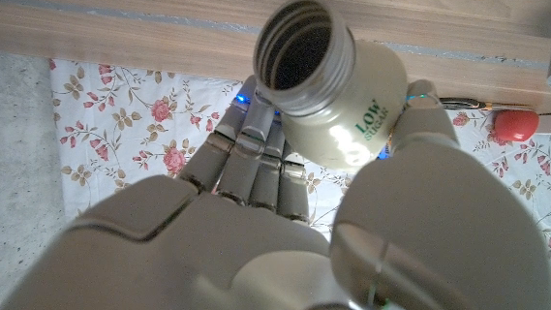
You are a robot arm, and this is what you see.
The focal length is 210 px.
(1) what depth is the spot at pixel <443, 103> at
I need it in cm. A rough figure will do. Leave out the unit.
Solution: 51
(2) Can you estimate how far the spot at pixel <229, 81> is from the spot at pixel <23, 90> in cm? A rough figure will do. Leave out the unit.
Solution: 48
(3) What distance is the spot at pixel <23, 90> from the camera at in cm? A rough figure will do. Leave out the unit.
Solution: 48
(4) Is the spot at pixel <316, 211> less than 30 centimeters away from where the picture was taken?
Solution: No
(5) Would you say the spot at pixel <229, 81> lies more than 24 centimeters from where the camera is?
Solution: Yes
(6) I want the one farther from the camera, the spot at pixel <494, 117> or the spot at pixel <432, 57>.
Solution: spot at pixel <494, 117>
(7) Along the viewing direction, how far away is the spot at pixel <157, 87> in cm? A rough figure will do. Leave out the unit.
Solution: 51
